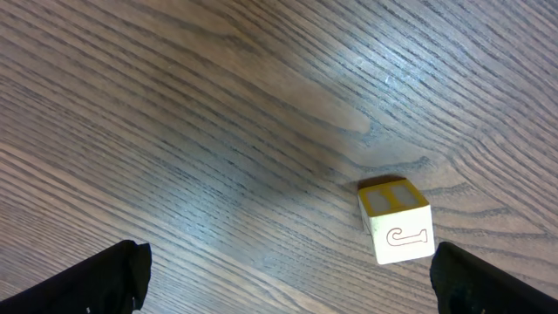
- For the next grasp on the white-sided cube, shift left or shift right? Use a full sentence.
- Horizontally, the white-sided cube is offset from the gripper to the right.
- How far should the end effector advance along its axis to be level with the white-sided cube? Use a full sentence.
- The fingertips would draw even with the white-sided cube after a forward move of 4.8 cm.
